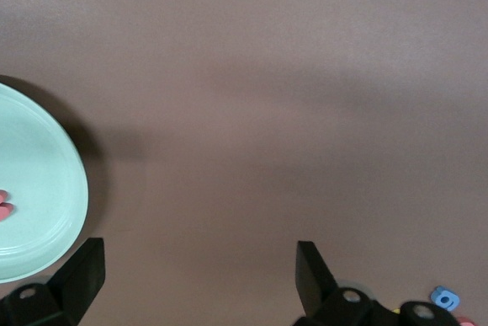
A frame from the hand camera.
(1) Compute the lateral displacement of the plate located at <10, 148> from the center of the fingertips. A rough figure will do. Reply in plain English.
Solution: Probably 182 millimeters left.
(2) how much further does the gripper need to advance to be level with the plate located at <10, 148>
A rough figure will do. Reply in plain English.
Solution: Approx. 133 millimeters.
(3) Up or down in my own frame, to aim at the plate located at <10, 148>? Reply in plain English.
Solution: Up, in its own frame.
